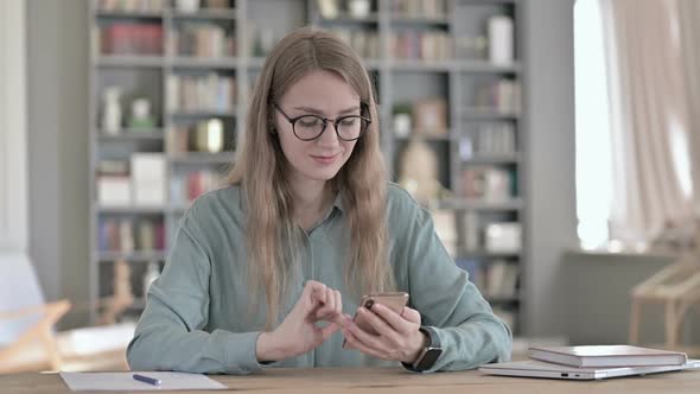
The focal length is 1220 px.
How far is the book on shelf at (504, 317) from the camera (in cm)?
885.2
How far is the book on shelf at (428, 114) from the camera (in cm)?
871.1
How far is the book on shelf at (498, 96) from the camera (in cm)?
877.3
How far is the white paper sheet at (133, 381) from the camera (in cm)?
197.7
